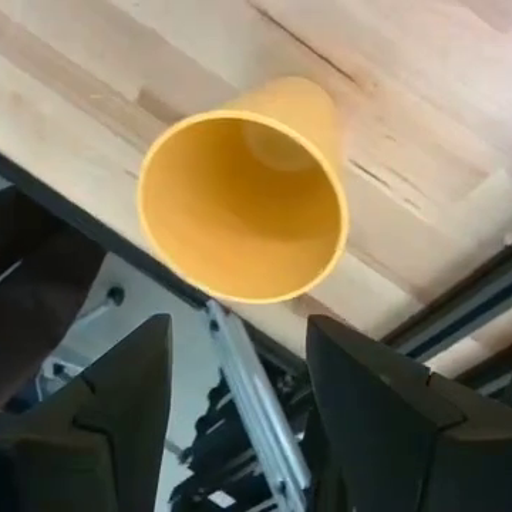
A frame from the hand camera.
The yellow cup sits one hundred thirty-nine millimetres from the gripper's fingertips.
